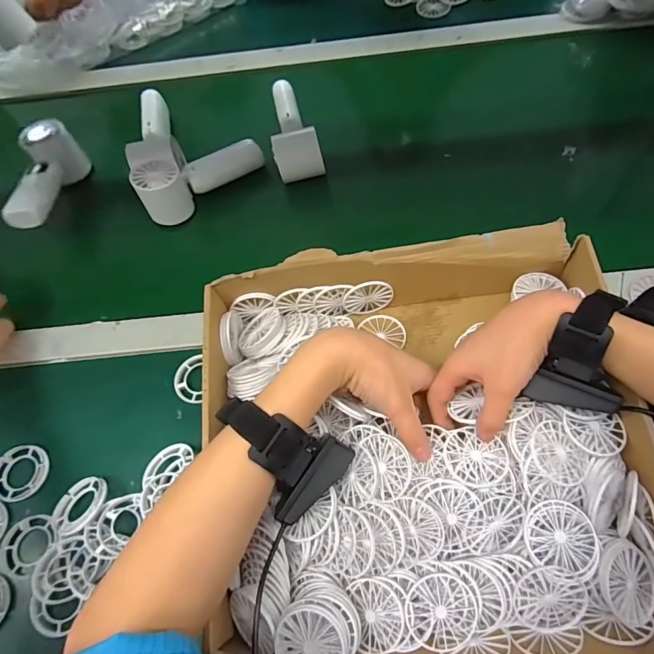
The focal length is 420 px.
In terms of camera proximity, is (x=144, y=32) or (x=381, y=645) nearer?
(x=381, y=645)

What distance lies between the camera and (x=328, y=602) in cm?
28.5

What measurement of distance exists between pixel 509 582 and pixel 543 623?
39 millimetres

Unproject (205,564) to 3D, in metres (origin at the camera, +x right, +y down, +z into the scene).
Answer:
(-0.071, 0.145, 0.256)

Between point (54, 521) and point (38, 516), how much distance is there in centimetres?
2.3

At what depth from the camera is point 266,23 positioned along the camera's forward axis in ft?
2.502

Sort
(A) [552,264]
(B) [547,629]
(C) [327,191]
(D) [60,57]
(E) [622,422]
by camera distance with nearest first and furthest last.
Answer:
(B) [547,629]
(E) [622,422]
(A) [552,264]
(C) [327,191]
(D) [60,57]

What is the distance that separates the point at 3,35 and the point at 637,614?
35.55 inches

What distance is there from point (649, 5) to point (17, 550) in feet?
3.185

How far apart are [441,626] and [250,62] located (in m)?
0.745

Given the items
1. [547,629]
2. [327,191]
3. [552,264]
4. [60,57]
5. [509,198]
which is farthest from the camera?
[509,198]

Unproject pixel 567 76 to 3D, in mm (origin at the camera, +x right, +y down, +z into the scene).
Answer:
(410, -416, 706)

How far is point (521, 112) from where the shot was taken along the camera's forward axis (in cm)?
79.1

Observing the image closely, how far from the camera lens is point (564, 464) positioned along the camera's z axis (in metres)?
0.294

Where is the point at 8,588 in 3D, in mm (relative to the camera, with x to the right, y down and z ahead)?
(-272, 230, 386)

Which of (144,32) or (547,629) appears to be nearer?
(547,629)

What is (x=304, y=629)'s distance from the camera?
280mm

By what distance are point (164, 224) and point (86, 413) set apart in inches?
9.57

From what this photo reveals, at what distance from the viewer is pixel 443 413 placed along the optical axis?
1.126ft

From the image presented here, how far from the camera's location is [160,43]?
2.539 feet

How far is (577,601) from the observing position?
10.44 inches

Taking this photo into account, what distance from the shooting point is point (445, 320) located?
42.5cm

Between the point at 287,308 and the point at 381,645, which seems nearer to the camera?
the point at 381,645
